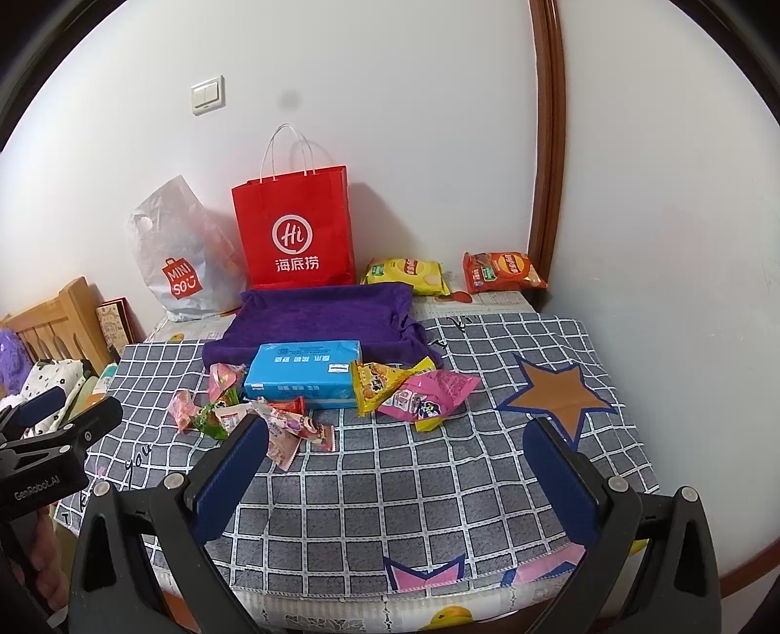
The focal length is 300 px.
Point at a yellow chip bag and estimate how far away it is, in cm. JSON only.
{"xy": [423, 276], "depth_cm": 65.1}
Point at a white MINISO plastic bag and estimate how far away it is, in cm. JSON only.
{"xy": [193, 269], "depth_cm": 52.4}
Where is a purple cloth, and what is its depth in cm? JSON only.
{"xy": [369, 313], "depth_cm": 58.1}
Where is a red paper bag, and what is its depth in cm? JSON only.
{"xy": [293, 219], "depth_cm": 53.4}
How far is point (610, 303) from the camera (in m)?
0.478
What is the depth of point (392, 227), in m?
0.680
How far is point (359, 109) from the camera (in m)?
0.513
